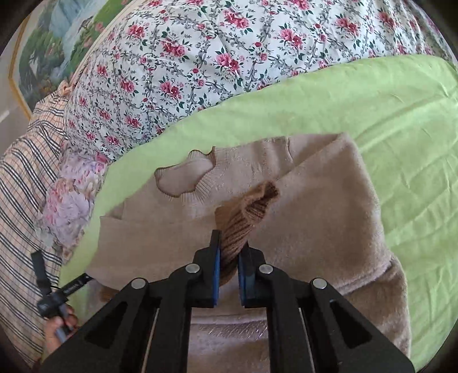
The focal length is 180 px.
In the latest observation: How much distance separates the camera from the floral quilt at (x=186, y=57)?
28.9 centimeters, roughly.
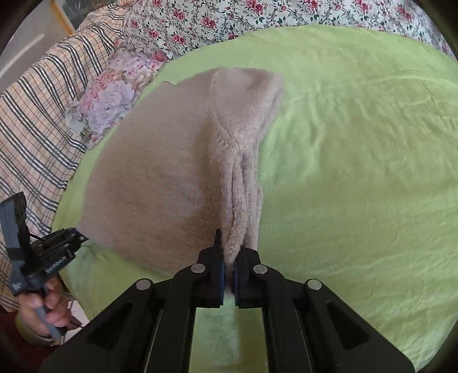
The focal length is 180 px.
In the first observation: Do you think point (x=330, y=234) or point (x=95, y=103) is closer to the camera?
It's point (x=330, y=234).
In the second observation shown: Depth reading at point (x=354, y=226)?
It's about 9.7 centimeters away.
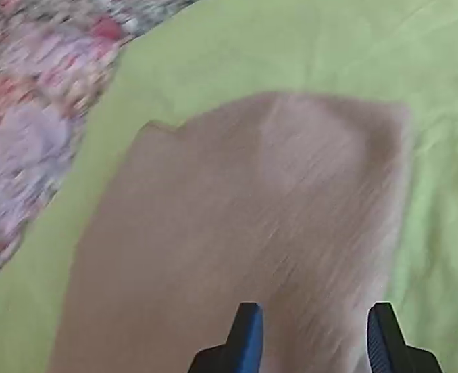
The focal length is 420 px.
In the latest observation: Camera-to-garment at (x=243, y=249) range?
Approximately 21.4 centimeters.
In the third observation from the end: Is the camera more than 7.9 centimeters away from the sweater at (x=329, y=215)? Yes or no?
yes
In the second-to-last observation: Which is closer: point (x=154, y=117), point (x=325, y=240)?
The nearer one is point (x=325, y=240).
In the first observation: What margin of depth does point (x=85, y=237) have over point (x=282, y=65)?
14.3 centimeters.
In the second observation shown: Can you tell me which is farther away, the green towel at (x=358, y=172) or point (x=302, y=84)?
It would be point (x=302, y=84).
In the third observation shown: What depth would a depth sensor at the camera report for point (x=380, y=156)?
Somewhere near 21.7 centimeters.
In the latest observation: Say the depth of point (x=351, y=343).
Somewhere near 14.1 centimeters.
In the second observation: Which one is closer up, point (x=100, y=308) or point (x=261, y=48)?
The nearer one is point (x=100, y=308).
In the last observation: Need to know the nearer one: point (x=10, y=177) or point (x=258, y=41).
I'd say point (x=258, y=41).
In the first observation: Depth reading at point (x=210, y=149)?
The camera is 31.8 centimeters from point (x=210, y=149).
